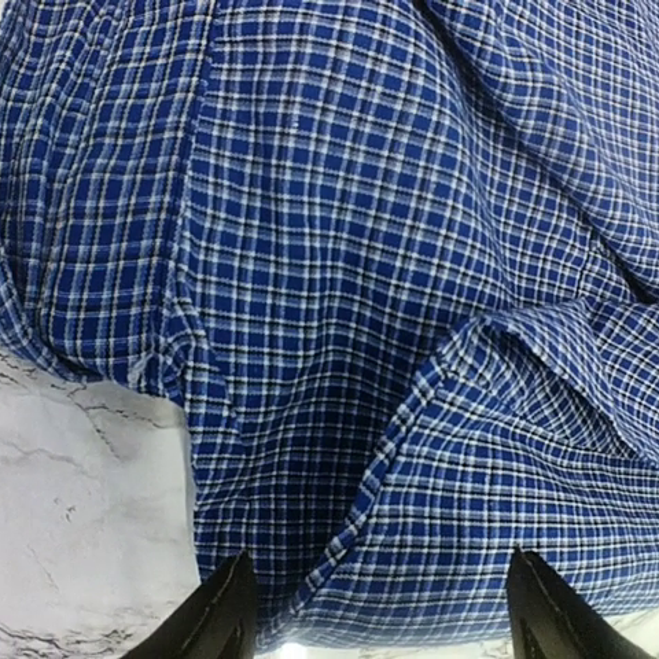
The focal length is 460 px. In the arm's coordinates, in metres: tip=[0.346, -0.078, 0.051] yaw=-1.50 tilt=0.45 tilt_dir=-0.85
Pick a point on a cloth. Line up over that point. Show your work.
Cloth: pixel (456, 268)
Spot straight below the gripper: (368, 557)
Error right in the image ~ 0.032 m
Error up in the image ~ 0.066 m
Image right, in the arm's axes = (cos(yaw), sin(yaw)) = (cos(-1.50), sin(-1.50)) = (0.071, -0.997)
Image up, in the arm's axes = (-sin(yaw), cos(yaw)) = (0.997, 0.071)
Move = error right * image right + error up * image up = 0.032 * (0.071, -0.997) + 0.066 * (0.997, 0.071) = (0.068, -0.027) m
New position = tip + move = (0.346, -0.078) + (0.068, -0.027) = (0.414, -0.105) m
Length of the move = sqrt(0.068**2 + (-0.027)**2) = 0.073 m
Lined up before the move (within 0.02 m)? 0.073 >= 0.02, so no
